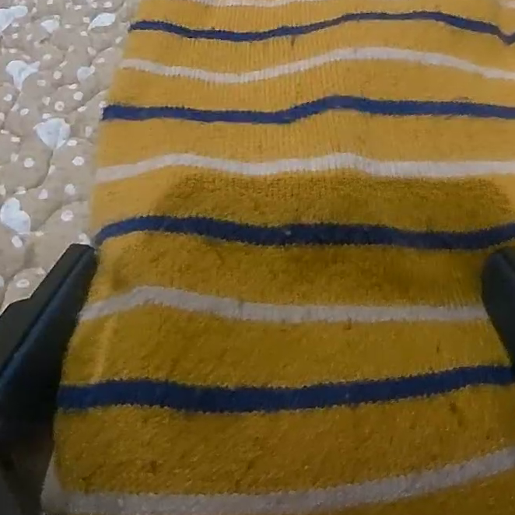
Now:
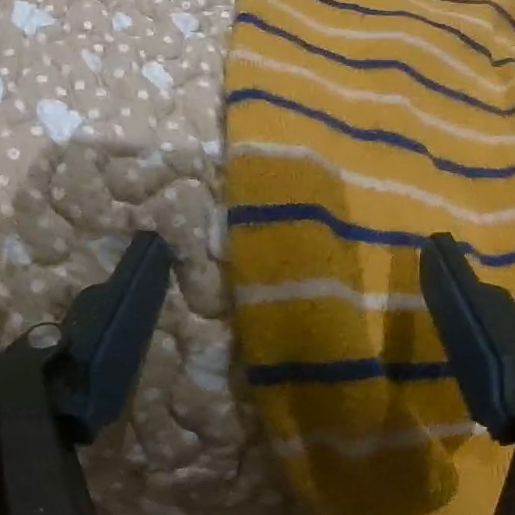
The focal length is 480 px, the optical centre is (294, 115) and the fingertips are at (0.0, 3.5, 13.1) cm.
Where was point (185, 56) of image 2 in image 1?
[48, 180]
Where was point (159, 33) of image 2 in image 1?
[23, 155]
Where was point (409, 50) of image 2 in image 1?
[362, 68]
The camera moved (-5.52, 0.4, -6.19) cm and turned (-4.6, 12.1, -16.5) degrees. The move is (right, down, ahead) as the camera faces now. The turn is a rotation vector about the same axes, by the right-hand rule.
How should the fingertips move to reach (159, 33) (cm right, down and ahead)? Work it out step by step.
Same point in image 1: (23, 155)
Lens distortion: too large to triangulate
Depth ≈ 16.7 cm
Right of the camera ≈ -4.9 cm
Down from the camera ≈ -2.9 cm
Offset = (right, down, depth) − fingertips = (-4.9, -2.9, 16.7) − (0.0, 3.5, 13.1) = (-4.9, -6.4, 3.6) cm
Would closing now pinch that exact spot? no
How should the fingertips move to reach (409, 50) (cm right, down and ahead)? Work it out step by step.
Same point in image 1: (362, 68)
Lens distortion: small
Without the rotation = (362, 68) rotated by (4.6, -12.1, 16.5) degrees = (278, 37)
Parallax in x = 278 − 409 = -131 px
Pixels from centre = 278 − 294 = -16 px
Depth = (focal length × move right − pixels from centre × move ahead) ÷ parallax = (480 × (-5.52) − (-16) × (-6.19)) ÷ (-131) = (-2649.6 − 99.04) ÷ (-131) = -2748.64 ÷ (-131) = 21.0 cm
Right of the camera ≈ 5.2 cm
Down from the camera ≈ -2.9 cm
Offset = (right, down, depth) − fingertips = (5.2, -2.9, 21.0) − (0.0, 3.5, 13.1) = (5.2, -6.4, 7.9) cm
Would closing now pinch that exact spot? no
